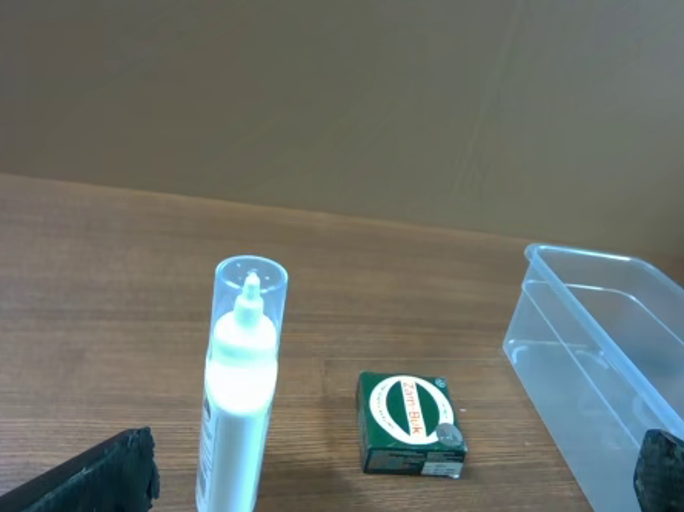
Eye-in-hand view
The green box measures 0.063 m across.
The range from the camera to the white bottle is 0.207 m.
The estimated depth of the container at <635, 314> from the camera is 0.447 m.
